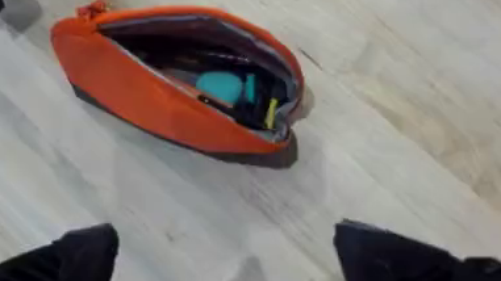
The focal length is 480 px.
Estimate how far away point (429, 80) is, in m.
0.419
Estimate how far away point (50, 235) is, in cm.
47.5
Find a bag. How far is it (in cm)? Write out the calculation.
Pixel: (140, 92)
Endpoints: (158, 137), (201, 7)
Size in the image = √((201 - 158)² + (137 - 7)²) = 137 px
Actual size ≈ 11.3 cm
Depth = focal length · actual size / size in the image = 480 · 11.3 / 137 = 39.6 cm
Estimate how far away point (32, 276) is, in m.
0.149
